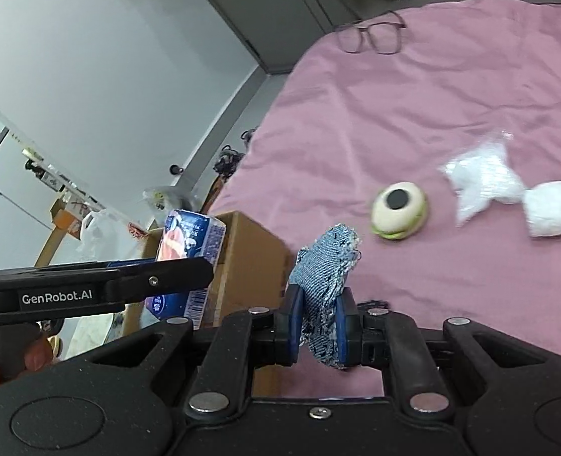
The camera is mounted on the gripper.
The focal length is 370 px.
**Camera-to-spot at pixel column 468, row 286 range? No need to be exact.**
285 mm

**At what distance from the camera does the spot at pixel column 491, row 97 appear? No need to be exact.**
359 mm

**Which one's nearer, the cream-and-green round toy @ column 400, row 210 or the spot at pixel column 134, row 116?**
the cream-and-green round toy @ column 400, row 210

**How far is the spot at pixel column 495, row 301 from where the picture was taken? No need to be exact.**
262 mm

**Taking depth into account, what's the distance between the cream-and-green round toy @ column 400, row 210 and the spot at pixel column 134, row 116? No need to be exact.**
1294 mm

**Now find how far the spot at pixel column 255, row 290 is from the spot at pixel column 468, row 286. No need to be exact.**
195 mm

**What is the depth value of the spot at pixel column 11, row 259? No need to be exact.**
2061 mm

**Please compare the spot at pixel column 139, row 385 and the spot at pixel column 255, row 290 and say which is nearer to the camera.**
the spot at pixel column 139, row 385

